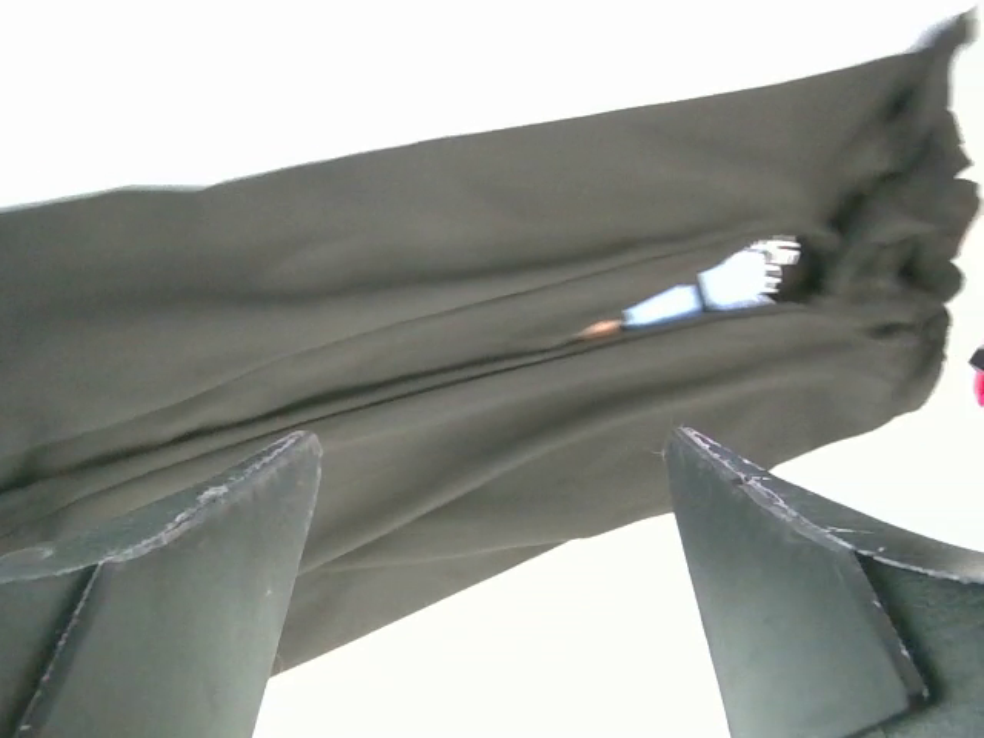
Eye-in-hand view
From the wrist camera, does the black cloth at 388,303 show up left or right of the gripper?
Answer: left
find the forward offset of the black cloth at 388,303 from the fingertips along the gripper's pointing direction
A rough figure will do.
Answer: 9 cm
